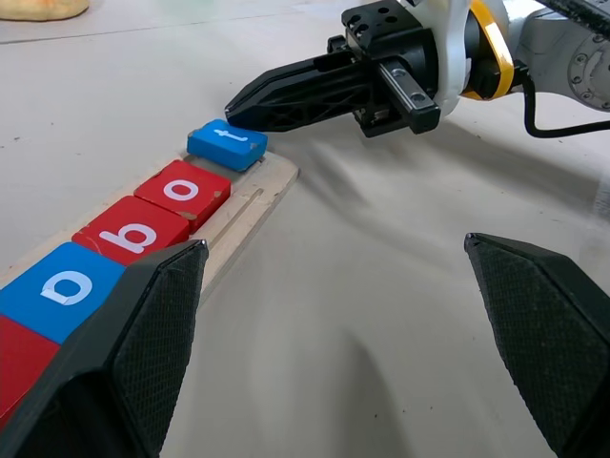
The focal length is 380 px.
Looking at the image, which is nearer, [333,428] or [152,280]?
[152,280]

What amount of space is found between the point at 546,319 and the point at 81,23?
367mm

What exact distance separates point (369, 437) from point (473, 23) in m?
0.194

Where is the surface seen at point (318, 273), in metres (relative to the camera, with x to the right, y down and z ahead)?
(0.005, 0.018, 0.157)

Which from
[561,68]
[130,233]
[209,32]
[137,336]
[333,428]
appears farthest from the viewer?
[209,32]

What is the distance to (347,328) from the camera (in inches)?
5.49

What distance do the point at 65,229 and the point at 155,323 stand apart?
0.346 feet

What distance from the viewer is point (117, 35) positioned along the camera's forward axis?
0.291m

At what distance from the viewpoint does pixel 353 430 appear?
113mm

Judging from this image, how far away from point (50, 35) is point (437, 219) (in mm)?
299

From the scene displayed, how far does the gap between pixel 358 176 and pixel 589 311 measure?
6.18 inches

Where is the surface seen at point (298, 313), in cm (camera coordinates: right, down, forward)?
(-0.3, 3.1, 14.1)

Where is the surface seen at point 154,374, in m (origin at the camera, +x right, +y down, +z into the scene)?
(-0.028, 0.027, 0.069)

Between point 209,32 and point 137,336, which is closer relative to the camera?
point 137,336

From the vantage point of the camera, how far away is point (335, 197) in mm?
196

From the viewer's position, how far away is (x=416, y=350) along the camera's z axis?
0.138 meters

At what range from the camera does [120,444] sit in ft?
0.197

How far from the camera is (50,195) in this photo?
0.161 m

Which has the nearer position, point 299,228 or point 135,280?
point 135,280

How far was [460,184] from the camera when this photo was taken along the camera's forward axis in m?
0.225

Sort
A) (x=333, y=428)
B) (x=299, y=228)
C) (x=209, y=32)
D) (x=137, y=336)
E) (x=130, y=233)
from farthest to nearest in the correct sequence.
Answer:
(x=209, y=32) → (x=299, y=228) → (x=130, y=233) → (x=333, y=428) → (x=137, y=336)

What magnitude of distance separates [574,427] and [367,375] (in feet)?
0.230

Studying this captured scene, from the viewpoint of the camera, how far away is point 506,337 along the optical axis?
0.280ft
